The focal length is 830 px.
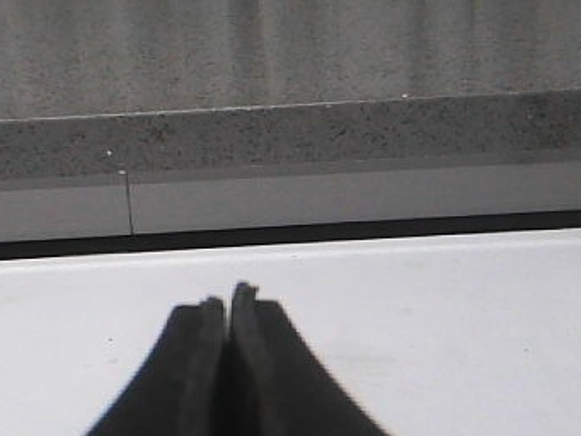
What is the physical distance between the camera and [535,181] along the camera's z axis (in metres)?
0.547

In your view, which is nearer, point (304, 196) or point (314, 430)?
point (314, 430)

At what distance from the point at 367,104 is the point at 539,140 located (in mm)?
109

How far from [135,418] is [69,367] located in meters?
0.365

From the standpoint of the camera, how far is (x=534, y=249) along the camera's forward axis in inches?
21.06

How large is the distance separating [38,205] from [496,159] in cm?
29.2

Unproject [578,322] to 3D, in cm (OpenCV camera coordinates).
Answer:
(15.1, 5.5, 46.3)

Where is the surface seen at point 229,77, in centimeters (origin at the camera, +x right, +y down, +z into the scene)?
(-4.1, -9.5, 55.9)

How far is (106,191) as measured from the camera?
1.726 ft

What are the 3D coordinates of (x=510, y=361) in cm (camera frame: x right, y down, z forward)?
(10.9, 7.1, 43.5)

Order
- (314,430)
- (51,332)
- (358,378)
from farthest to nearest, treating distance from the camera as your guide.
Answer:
(51,332)
(358,378)
(314,430)

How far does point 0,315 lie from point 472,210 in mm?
303

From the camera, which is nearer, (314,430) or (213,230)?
(314,430)

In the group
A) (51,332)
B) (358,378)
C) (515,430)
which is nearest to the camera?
(515,430)

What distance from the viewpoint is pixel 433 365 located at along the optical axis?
0.434 m

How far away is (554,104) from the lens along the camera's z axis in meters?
0.513

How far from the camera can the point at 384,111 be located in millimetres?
508

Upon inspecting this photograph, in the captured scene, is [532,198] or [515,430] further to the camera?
[532,198]

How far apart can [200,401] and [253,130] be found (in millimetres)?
421

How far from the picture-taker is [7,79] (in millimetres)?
572

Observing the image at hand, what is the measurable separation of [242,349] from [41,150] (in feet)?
1.402

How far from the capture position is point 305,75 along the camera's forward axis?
556mm

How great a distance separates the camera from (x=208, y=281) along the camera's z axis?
508 mm
